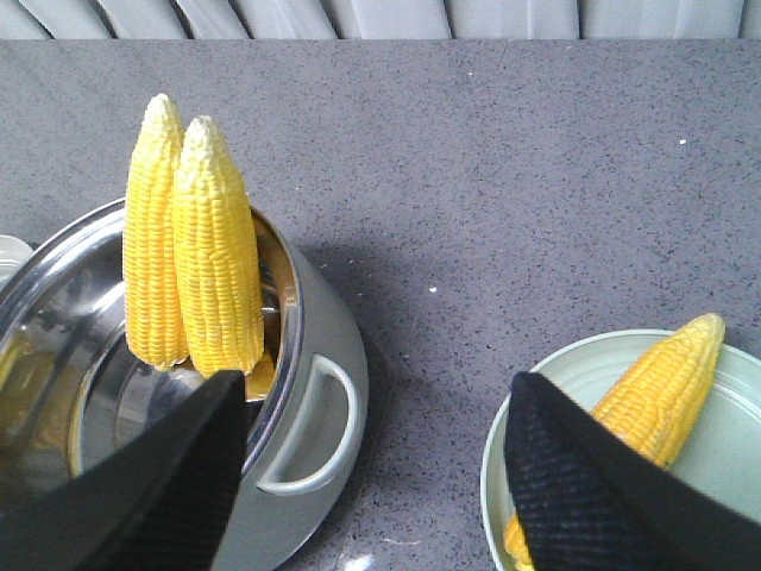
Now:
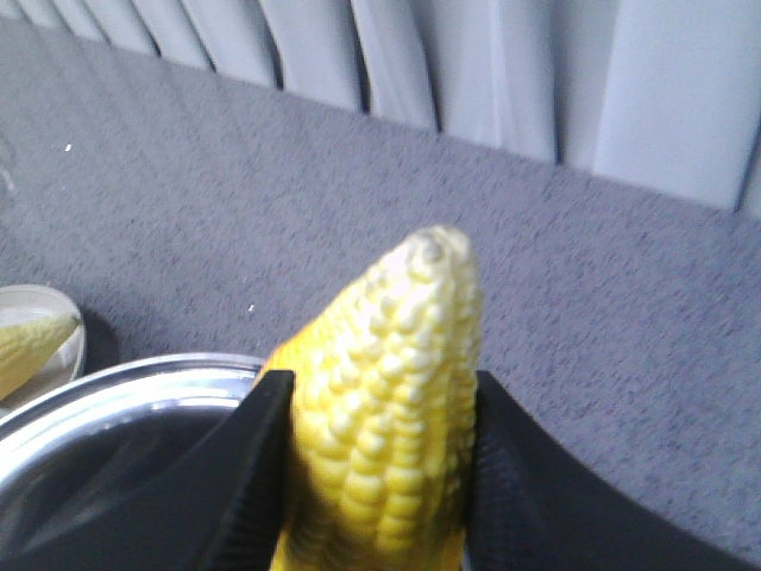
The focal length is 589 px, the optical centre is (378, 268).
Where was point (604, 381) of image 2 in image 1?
[389, 168]
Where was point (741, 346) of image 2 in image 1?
[464, 121]
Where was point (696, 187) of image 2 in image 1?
[424, 27]
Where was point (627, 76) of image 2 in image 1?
out of view
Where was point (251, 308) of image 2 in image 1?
hidden
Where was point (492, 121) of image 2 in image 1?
[286, 17]
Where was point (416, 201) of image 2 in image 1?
[248, 93]
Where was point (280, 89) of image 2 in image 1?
[115, 37]
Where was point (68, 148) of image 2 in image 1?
out of view
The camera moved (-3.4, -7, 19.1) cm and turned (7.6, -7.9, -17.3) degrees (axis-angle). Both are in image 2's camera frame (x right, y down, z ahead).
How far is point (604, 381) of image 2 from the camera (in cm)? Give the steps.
Match in image 1: (389, 168)
Lens distortion: small
With the camera's turn undone = (389, 168) rotated by (-7.6, 7.9, 17.3) degrees = (487, 265)
Disparity in x = 487 − 604 = -117 px
Pixels from centre = 487 − 378 = 109 px
Depth = (focal length × move right − pixels from centre × move ahead) ÷ disparity = (589 × (-3.4) − 109 × 19.1) ÷ (-117) = (-2002.6 − 2081.9) ÷ (-117) = -4084.5 ÷ (-117) = 34.9 cm
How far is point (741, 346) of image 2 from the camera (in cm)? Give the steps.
Match in image 1: (464, 121)
Lens distortion: small
With the camera's turn undone = (464, 121) rotated by (-7.6, 7.9, 17.3) degrees = (575, 242)
Disparity in x = 575 − 741 = -166 px
Pixels from centre = 575 − 378 = 197 px
Depth = (focal length × move right − pixels from centre × move ahead) ÷ disparity = (589 × (-3.4) − 197 × 19.1) ÷ (-166) = (-2002.6 − 3762.7) ÷ (-166) = -5765.3 ÷ (-166) = 34.7 cm
